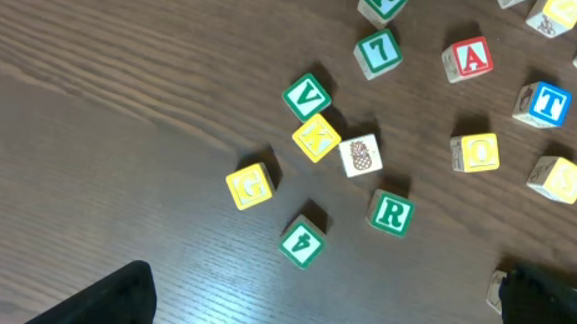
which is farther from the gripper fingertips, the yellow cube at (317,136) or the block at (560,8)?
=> The block.
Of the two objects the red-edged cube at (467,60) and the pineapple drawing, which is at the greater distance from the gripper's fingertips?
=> The red-edged cube.
